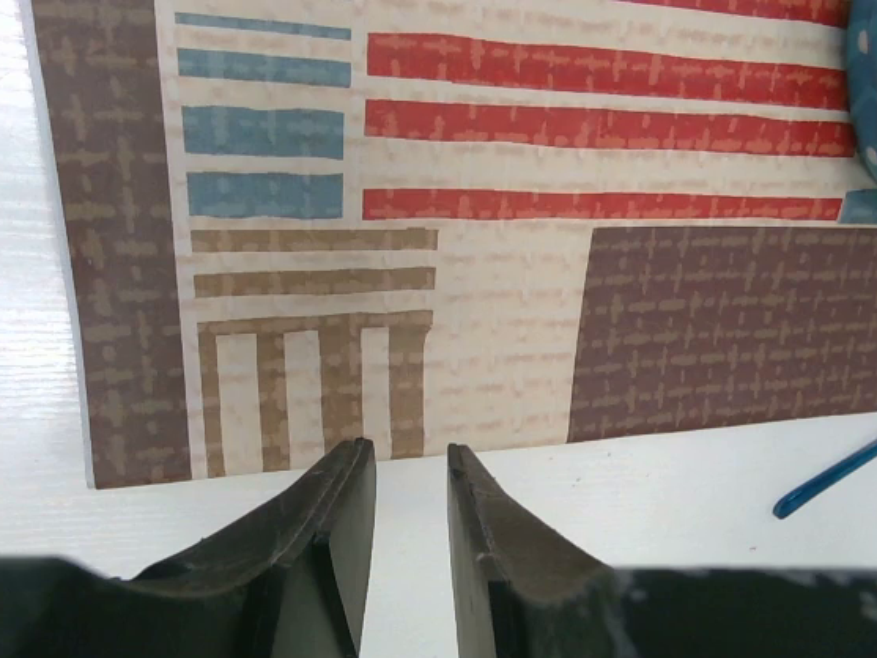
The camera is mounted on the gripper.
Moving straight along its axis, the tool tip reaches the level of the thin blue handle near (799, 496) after 71 mm.
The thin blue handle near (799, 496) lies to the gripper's right.
